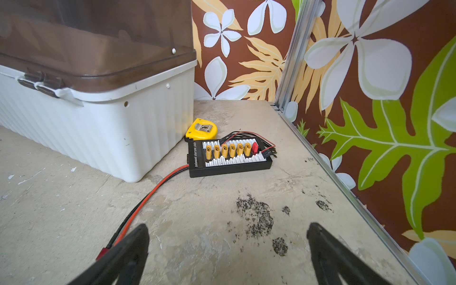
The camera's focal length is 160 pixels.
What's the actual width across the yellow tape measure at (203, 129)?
2.1 in

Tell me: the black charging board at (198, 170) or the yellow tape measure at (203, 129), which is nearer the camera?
The black charging board

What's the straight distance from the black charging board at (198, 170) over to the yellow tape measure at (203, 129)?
3.5 in

